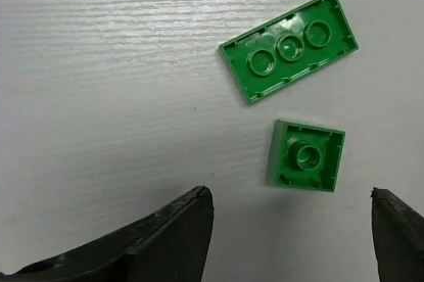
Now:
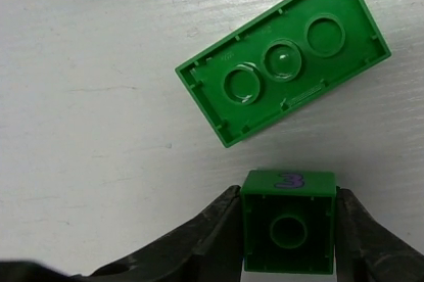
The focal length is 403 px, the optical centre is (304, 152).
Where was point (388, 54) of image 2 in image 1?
[357, 48]
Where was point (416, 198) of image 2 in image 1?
[366, 150]
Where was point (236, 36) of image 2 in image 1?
[265, 26]
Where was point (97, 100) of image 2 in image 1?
[139, 70]
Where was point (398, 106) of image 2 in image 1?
[356, 86]
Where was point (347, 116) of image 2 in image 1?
[324, 91]
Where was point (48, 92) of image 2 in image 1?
[96, 60]
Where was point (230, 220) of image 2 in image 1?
on the gripper
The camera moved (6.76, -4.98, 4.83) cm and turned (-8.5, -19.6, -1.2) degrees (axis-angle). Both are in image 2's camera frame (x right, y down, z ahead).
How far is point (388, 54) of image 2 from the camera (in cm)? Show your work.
Match in image 1: (357, 48)
Lens distortion: small
Corrected for the turn = (357, 48) rotated by (8.5, 19.6, 1.2) degrees = (522, -33)
Disparity in x = 522 − 388 = 134 px
Pixels from centre = 522 − 304 = 218 px
Depth = (focal length × move right − pixels from centre × move ahead) ÷ disparity = (403 × 6.76 − 218 × 4.83) ÷ 134 = (2724.28 − 1052.94) ÷ 134 = 1671.34 ÷ 134 = 12.5 cm
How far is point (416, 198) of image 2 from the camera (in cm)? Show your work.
Match in image 1: (366, 150)
Lens distortion: small
Corrected for the turn = (366, 150) rotated by (8.5, 19.6, 1.2) degrees = (524, 88)
Disparity in y = 88 − 198 = -110 px
Pixels from centre = 88 − 152 = -64 px
Depth = (focal length × move down − pixels from centre × move ahead) ÷ disparity = (403 × (-4.98) − (-64) × 4.83) ÷ (-110) = (-2006.94 − (-309.12)) ÷ (-110) = -1697.82 ÷ (-110) = 15.4 cm
